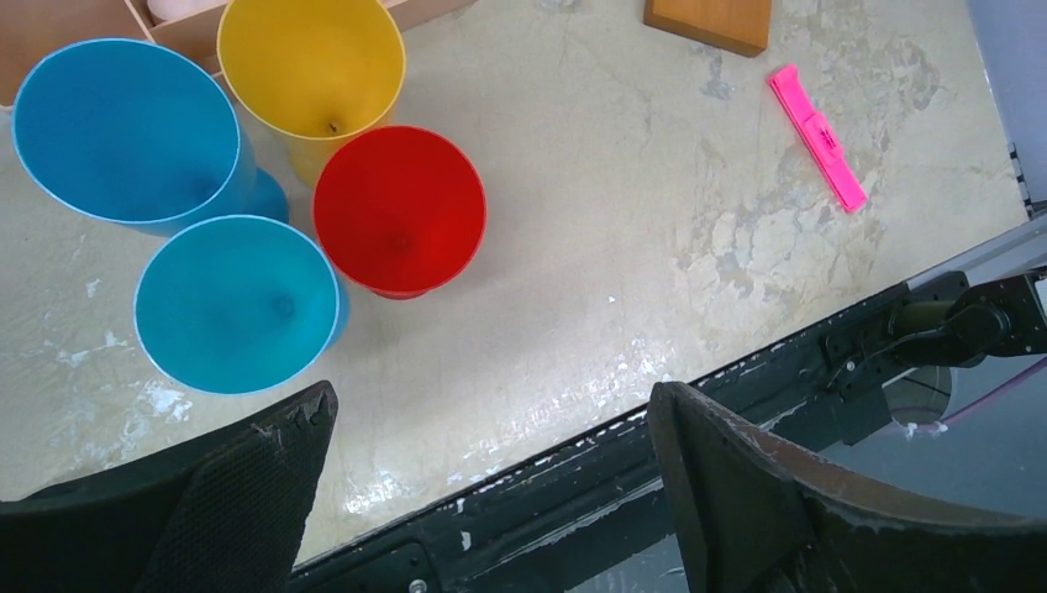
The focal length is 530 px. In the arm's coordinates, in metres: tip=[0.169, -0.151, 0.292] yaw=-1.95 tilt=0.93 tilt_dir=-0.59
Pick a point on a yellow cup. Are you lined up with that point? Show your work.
Yellow cup: at (310, 54)
Spot straight below the gripper: (425, 356)
Offset right in the image ~ -0.077 m
Offset up in the image ~ 0.177 m
Image right, in the arm's axes = (cos(yaw), sin(yaw)) = (cos(-1.95), sin(-1.95)) = (-0.370, -0.929)
Image up, in the arm's axes = (-sin(yaw), cos(yaw)) = (0.929, -0.370)
Move = offset right * image right + offset up * image up = -0.077 * (-0.370, -0.929) + 0.177 * (0.929, -0.370) = (0.193, 0.006) m
Target = tip + move = (0.169, -0.151) + (0.193, 0.006) = (0.362, -0.145) m
Length of the move = sqrt(0.193**2 + 0.006**2) = 0.193 m
Lined up (within 0.02 m)? 0.193 >= 0.02, so no
